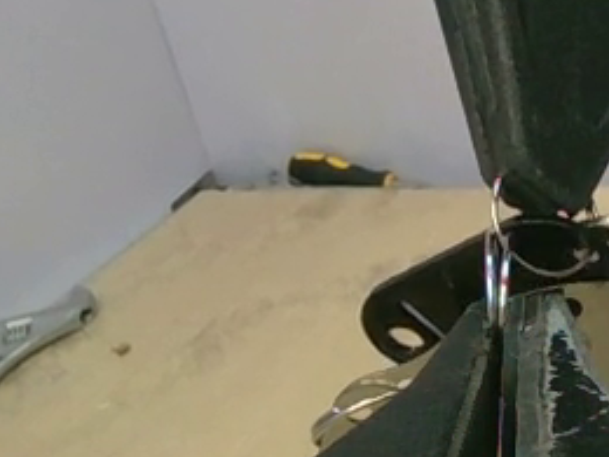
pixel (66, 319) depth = 31.6in
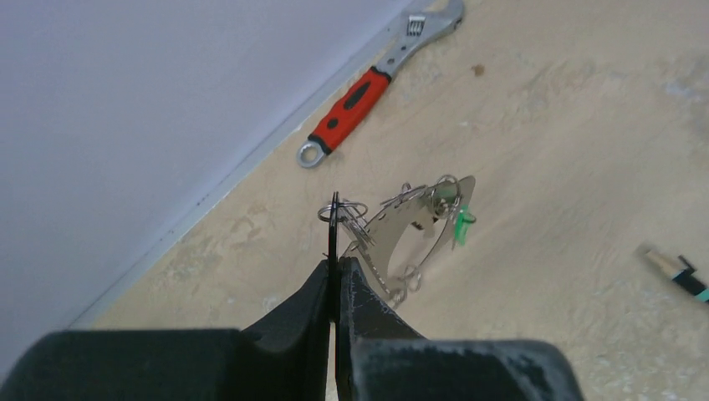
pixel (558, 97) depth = 13.0in
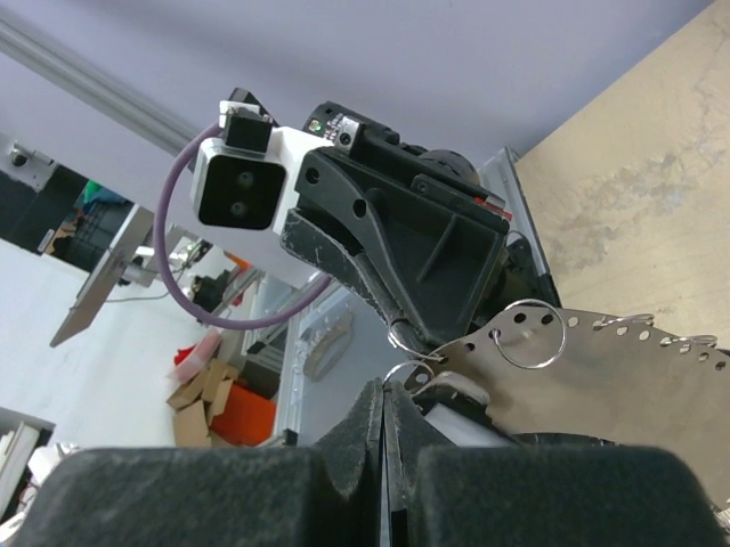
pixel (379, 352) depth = 30.2in
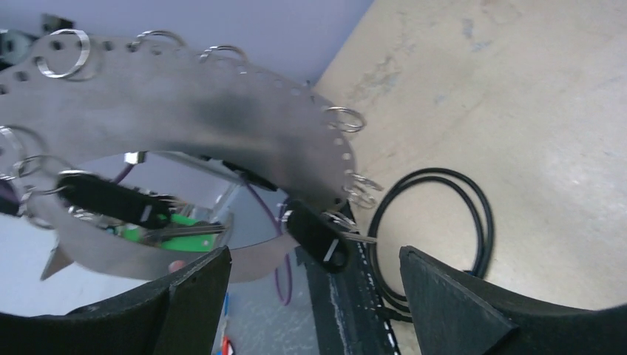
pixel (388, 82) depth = 19.0in
